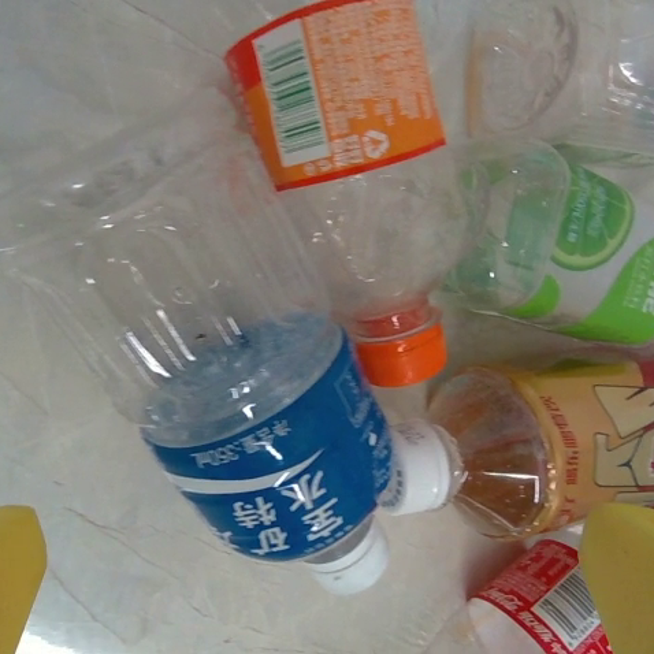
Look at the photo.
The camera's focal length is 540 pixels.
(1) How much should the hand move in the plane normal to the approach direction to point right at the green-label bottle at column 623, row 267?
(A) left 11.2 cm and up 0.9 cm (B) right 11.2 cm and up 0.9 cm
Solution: B
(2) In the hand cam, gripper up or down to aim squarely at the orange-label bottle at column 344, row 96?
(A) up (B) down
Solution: A
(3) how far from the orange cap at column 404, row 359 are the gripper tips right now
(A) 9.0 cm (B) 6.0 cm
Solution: A
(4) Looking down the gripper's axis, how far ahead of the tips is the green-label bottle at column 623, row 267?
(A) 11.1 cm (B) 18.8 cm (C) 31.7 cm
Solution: A
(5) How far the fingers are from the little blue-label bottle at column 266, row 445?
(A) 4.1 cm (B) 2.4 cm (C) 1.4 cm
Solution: A
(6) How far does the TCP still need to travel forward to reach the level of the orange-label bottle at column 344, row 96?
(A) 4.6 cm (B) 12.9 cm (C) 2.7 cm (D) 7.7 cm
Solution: D
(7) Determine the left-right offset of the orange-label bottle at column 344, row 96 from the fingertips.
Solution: right 0.9 cm
